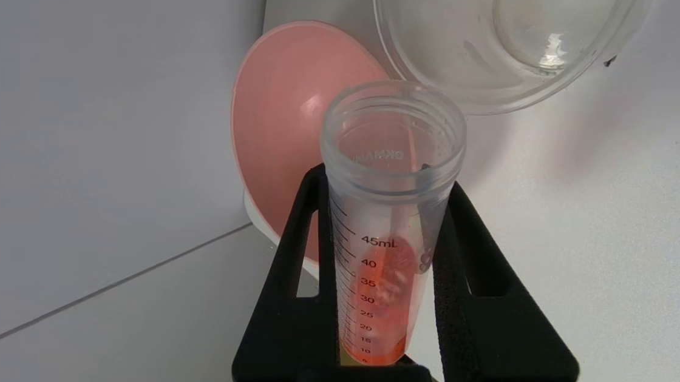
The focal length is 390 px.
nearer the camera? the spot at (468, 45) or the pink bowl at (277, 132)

The spot at (468, 45).

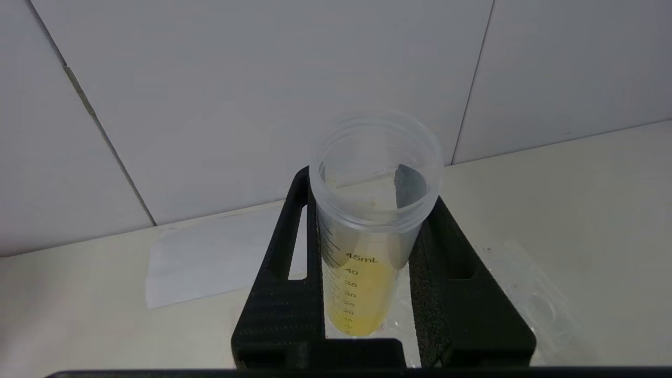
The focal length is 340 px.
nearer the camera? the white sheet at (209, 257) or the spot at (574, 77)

The white sheet at (209, 257).

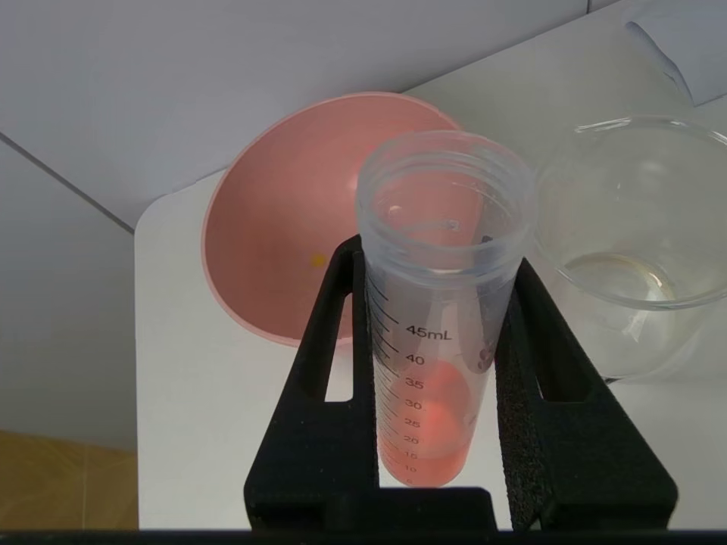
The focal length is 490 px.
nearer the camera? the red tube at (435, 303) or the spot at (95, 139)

The red tube at (435, 303).

